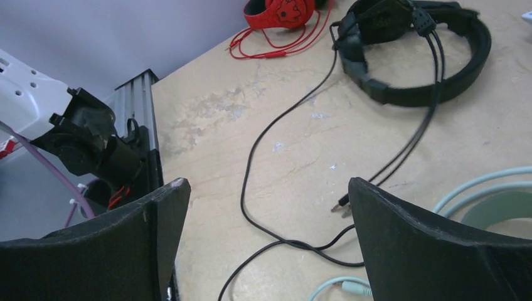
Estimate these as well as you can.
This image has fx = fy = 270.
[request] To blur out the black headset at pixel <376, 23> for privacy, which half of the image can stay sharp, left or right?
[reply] left
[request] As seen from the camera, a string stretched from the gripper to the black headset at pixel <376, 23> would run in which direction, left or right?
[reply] right
